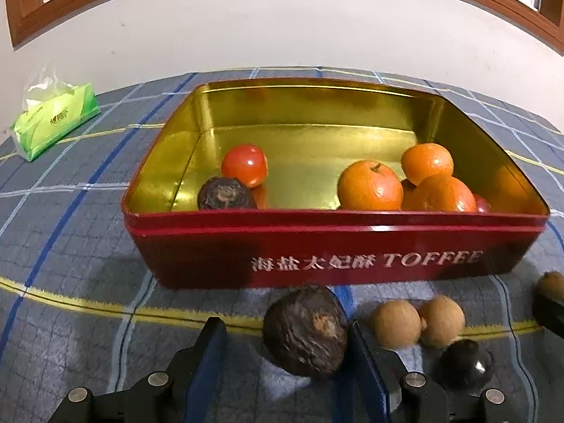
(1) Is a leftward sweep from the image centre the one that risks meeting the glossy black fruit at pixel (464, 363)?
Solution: No
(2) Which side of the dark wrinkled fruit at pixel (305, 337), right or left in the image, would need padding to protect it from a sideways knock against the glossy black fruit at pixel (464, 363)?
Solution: Right
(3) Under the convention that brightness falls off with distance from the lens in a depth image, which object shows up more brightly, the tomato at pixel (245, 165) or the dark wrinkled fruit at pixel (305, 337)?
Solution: The dark wrinkled fruit
